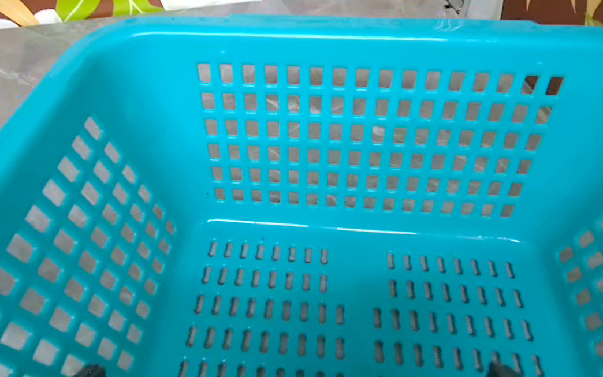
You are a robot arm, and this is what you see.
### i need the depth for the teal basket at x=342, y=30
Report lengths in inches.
Depth: 6.4 inches.

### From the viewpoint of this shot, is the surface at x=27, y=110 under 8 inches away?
Yes.

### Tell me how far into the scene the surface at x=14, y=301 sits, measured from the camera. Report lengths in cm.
Its depth is about 12.0 centimetres.

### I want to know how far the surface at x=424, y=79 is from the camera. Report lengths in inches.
It's 6.7 inches away.

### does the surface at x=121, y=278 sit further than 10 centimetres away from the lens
Yes.

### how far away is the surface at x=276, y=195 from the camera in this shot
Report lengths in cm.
Close to 22.0 centimetres.

